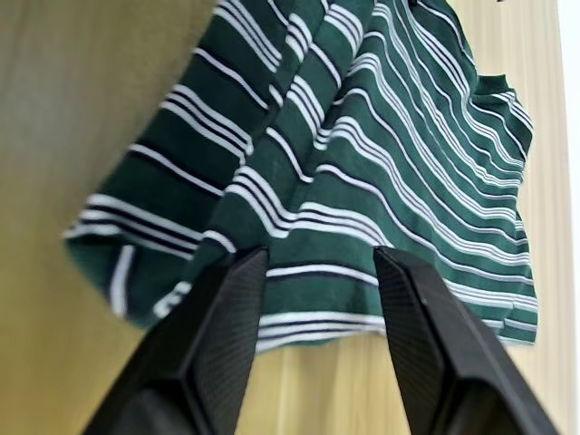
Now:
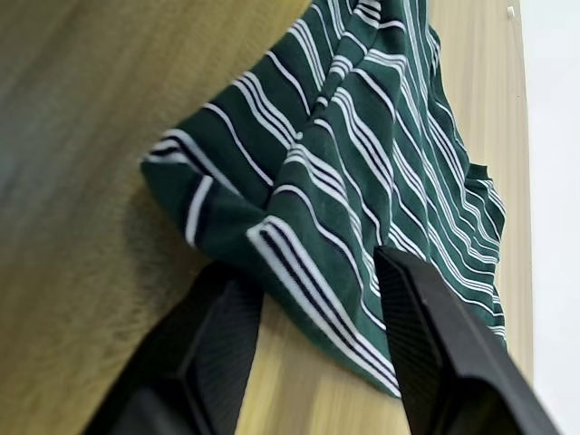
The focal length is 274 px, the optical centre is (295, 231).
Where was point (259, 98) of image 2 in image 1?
moved
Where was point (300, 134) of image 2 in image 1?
moved
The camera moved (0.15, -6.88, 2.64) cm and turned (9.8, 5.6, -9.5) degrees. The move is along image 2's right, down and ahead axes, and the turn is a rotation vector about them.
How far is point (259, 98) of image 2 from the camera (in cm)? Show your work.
Match in image 1: it moved, so can't triangulate
Estimated depth ≈ 9.8 cm
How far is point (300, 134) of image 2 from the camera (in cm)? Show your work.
Match in image 1: it moved, so can't triangulate
Estimated depth ≈ 10.5 cm
